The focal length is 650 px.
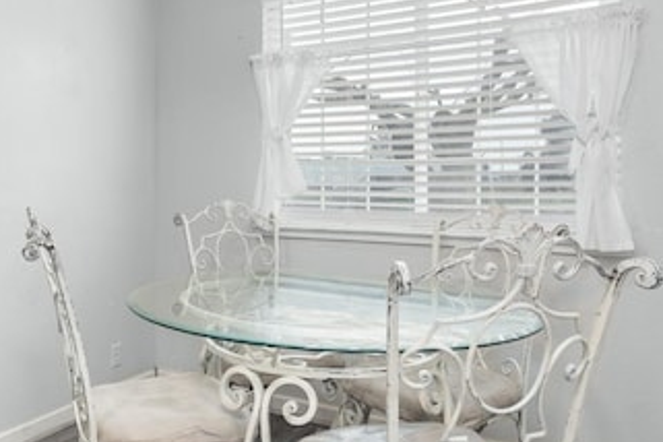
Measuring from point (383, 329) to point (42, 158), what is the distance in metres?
1.86

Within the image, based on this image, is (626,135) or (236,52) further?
(236,52)

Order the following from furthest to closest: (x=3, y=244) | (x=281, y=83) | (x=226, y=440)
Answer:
(x=281, y=83) > (x=3, y=244) > (x=226, y=440)

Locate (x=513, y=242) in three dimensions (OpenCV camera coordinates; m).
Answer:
(0.58, 0.07, 2.28)

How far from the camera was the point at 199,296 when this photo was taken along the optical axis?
222 cm

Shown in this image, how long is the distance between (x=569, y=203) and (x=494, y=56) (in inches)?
26.0

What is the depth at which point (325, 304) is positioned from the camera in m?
2.13

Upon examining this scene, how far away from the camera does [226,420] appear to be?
1833 mm

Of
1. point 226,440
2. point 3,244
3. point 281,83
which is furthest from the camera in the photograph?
point 281,83

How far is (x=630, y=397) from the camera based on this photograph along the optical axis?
8.77 feet

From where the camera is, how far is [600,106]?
2.55m

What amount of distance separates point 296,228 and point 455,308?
1.20 m

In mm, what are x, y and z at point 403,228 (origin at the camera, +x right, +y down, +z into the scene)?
(298, 27, 2953)

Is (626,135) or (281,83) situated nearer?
(626,135)

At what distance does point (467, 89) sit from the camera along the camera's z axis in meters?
2.86

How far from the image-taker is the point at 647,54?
2.56 metres

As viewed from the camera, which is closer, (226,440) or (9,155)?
(226,440)

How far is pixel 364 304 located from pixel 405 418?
0.42 meters

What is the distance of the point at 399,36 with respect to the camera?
296 centimetres

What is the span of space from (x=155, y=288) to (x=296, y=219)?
3.30ft

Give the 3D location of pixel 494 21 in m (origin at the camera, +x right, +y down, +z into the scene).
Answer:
(0.65, -0.83, 2.79)

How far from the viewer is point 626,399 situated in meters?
2.68

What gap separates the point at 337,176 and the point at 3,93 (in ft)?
5.13
